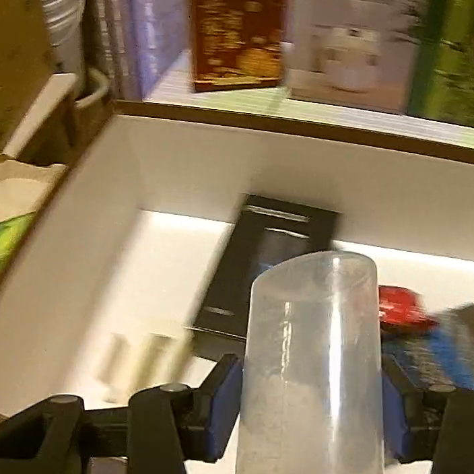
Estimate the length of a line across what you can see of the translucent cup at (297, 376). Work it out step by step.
Real span ≈ 3.7 cm
Edges: (244, 376), (380, 376)
Span in pixels = 380 - 244 = 136 px
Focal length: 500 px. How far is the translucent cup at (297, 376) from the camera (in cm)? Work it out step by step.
Depth = focal length * real span / span in pixels = 500 * 3.7 / 136 = 13.6 cm
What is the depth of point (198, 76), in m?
0.538
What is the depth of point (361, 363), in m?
0.126
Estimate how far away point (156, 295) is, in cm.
37.4
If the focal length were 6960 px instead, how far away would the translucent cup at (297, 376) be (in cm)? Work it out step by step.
Depth = focal length * real span / span in pixels = 6960 * 3.7 / 136 = 189.4 cm
